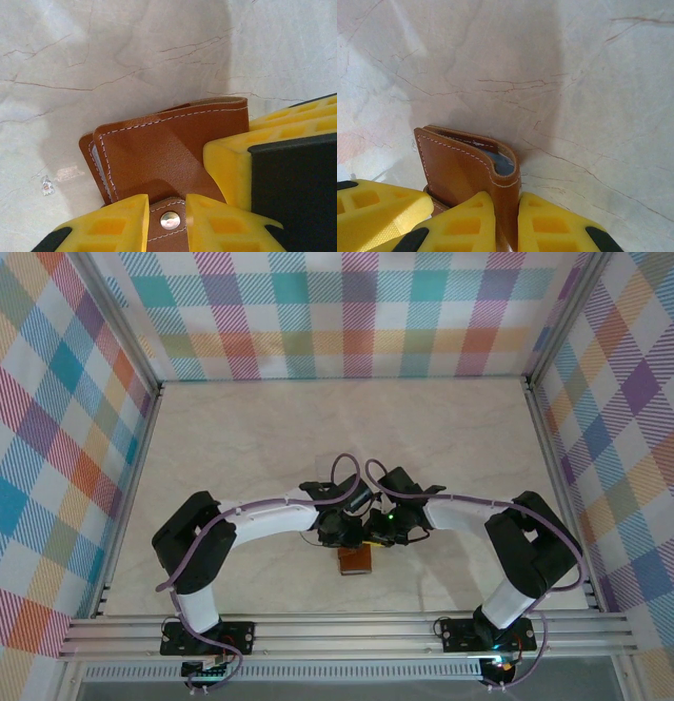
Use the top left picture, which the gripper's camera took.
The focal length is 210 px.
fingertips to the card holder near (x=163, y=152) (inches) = 0.9
